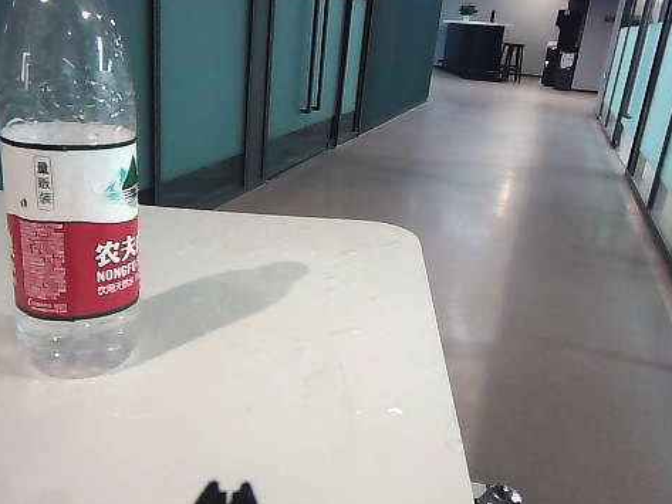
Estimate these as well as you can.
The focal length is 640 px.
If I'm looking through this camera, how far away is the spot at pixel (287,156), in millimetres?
4101 millimetres.
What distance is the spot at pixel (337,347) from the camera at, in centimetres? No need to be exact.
41 centimetres.
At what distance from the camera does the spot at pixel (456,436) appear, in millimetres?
328 millimetres.
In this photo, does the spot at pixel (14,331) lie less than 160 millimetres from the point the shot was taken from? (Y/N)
N.
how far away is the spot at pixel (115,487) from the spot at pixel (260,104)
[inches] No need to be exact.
138 inches.
